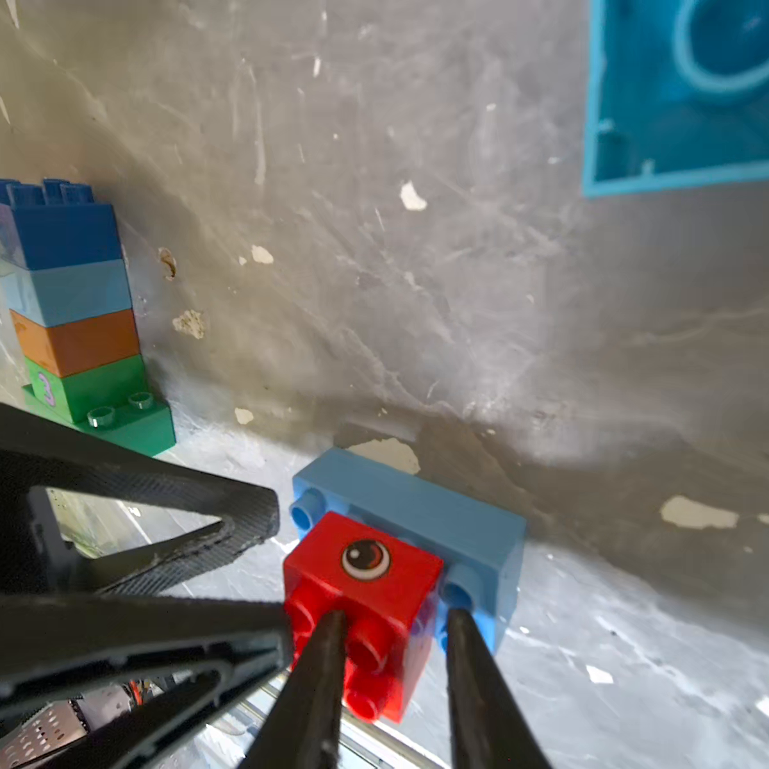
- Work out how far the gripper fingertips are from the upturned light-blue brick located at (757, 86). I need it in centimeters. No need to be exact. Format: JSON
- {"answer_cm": 10}
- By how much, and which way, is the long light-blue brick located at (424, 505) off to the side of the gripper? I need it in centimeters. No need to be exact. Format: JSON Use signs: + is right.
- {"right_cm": 1}
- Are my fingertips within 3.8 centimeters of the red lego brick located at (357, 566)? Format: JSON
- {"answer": true}
